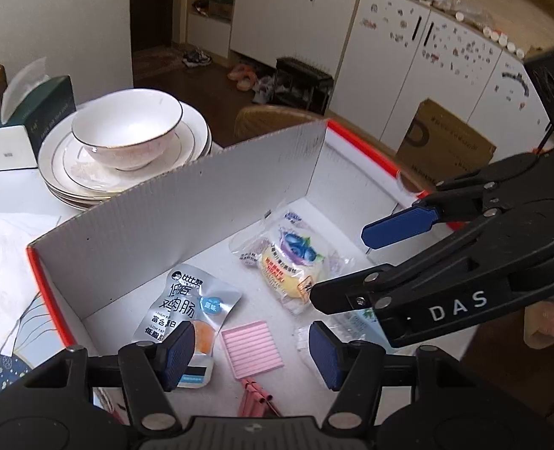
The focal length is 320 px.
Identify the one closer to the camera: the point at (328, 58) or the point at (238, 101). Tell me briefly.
The point at (328, 58), it seems.
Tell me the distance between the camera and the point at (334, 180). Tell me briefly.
Maybe 329 millimeters.
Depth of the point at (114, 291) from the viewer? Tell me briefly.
236 millimeters or so.
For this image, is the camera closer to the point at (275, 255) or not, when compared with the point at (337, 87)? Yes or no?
yes
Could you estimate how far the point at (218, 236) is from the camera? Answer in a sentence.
The camera is 300 millimeters from the point at (218, 236).
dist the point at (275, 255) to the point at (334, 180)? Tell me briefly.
Just about 116 millimeters.
